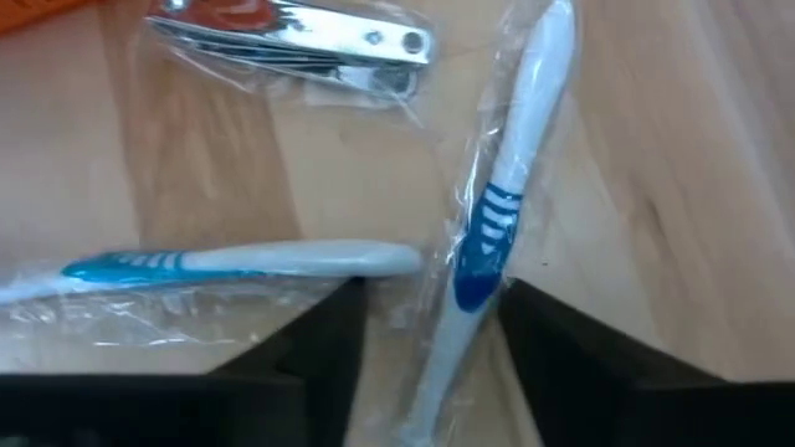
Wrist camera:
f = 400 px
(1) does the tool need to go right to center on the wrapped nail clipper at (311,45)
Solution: No
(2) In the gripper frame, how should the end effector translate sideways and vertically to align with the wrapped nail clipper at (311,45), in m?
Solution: You'd move 0.031 m to the left and 0.062 m up.
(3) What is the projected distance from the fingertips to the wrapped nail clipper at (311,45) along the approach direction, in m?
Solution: About 0.009 m, forward only.
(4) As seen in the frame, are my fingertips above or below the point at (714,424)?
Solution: The fingertips appear above the point at (714,424) in the frame.
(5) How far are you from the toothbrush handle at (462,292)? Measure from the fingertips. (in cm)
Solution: The gap is 1.9 cm.
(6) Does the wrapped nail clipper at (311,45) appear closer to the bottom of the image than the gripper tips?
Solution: No.
